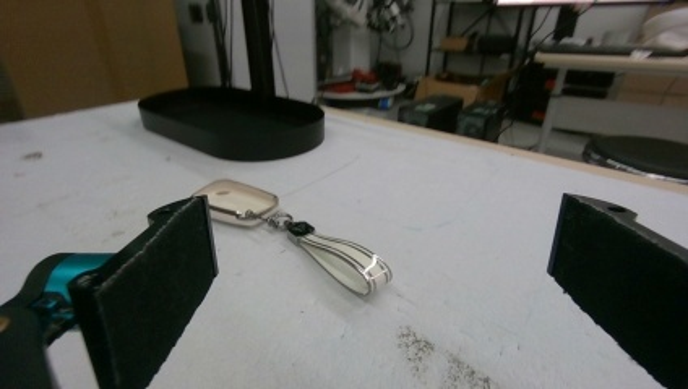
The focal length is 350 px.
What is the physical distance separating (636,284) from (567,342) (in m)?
0.134

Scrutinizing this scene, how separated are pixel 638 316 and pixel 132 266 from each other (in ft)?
0.304

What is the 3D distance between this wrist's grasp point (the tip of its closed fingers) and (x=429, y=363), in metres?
0.096

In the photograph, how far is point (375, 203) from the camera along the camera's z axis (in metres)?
0.299

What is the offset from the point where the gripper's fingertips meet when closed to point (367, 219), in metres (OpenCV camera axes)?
(0.010, 0.014, 0.165)

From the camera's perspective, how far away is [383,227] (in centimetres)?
26.6

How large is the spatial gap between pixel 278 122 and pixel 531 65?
2.448 metres

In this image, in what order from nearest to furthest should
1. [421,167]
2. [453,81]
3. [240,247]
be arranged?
[240,247] → [421,167] → [453,81]

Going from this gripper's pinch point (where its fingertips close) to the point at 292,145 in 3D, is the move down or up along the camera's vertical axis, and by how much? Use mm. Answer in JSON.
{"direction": "up", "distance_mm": 60}

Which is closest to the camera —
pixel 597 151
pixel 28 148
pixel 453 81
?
pixel 28 148

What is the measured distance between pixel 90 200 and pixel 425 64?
10.695 feet

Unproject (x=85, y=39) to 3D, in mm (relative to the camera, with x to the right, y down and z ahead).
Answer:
(-1223, -732, 1657)

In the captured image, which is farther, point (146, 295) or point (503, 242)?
point (503, 242)

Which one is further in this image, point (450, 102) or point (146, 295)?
point (450, 102)

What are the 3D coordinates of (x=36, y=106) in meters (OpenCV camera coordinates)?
(-1.450, -0.415, 1.654)

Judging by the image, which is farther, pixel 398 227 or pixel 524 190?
pixel 524 190

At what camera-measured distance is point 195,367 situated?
0.164 meters

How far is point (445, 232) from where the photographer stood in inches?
10.24

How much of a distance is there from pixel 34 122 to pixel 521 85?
2.669 meters

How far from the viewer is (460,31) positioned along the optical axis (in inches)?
119.18

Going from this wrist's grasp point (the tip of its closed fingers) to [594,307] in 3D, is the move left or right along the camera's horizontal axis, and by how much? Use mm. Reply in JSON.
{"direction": "right", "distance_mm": 47}

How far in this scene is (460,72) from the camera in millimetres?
3100

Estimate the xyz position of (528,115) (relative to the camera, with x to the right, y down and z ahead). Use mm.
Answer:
(1317, -558, 2503)

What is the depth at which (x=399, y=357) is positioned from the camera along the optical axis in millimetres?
168

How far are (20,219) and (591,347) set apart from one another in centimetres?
39.8

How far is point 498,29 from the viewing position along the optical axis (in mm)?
2885

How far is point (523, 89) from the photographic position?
8.102 feet
